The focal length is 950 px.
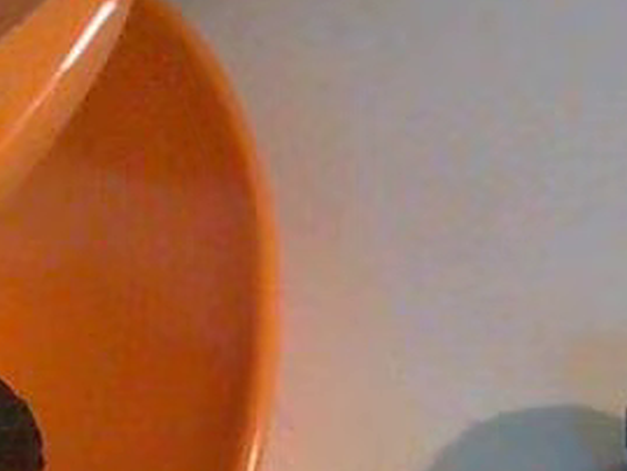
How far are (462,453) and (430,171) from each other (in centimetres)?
5.5

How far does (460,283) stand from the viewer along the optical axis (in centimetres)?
13.5

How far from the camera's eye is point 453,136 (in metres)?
0.161

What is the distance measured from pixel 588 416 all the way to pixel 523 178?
0.152 ft

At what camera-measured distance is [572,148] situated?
15.4 centimetres

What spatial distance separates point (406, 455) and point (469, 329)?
0.072 feet

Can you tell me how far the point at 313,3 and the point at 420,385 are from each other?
109 mm

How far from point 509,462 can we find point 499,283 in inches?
1.18

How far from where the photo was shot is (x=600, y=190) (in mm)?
145

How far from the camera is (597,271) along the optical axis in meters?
0.133

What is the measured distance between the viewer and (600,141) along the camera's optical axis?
6.06 inches

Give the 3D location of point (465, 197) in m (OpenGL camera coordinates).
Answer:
(0.023, 0.006, -0.149)

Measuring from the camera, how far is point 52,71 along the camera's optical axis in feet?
0.244

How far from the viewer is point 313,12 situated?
203mm

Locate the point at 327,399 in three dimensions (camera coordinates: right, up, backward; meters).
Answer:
(0.002, -0.022, -0.121)

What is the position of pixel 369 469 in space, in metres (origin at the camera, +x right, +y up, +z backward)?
(0.007, -0.029, -0.113)

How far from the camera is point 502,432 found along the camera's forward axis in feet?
0.379
